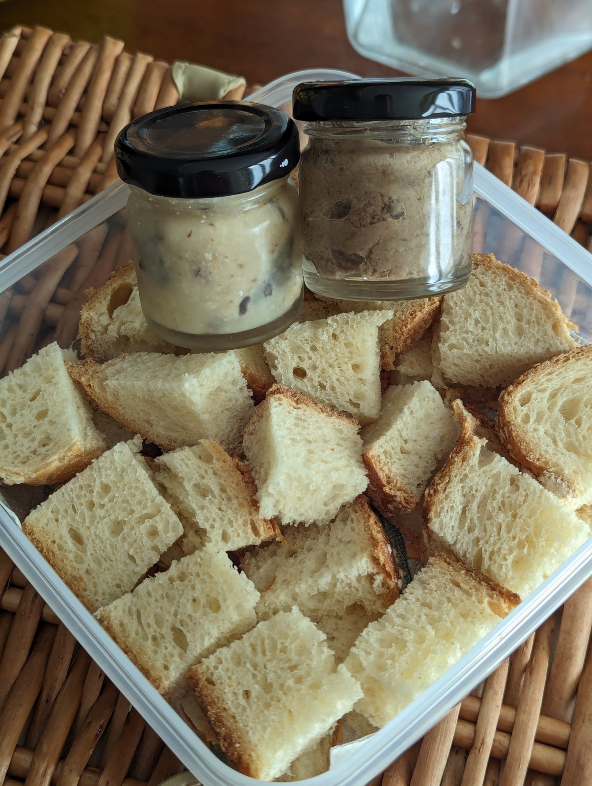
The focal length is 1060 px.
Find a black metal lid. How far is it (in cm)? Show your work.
Position in the image: (207, 148)
Endpoints: (116, 156), (297, 142)
Size in pixels = sqrt((297 - 116)^2 + (156 - 142)^2) = 182 px
True size: about 4.6 cm
Distance from the camera = focal length * true size / size in pixels = 1060 * 4.6 / 182 = 26.8 cm
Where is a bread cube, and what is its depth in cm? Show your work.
Position in the image: (105, 526)
Endpoints: (68, 585), (139, 440)
Size in pixels = sqrt((139 - 68)^2 + (585 - 440)^2) = 161 px
True size: about 4.3 cm
Distance from the camera = focal length * true size / size in pixels = 1060 * 4.3 / 161 = 28.3 cm
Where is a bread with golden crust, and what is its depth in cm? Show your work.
Position in the image: (273, 694)
Endpoints: (223, 750), (324, 634)
Size in pixels = sqrt((324 - 223)^2 + (750 - 634)^2) = 154 px
True size: about 3.8 cm
Distance from the camera = focal length * true size / size in pixels = 1060 * 3.8 / 154 = 26.2 cm
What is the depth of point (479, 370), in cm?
31.1
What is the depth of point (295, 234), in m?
0.286
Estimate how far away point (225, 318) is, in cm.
28.0
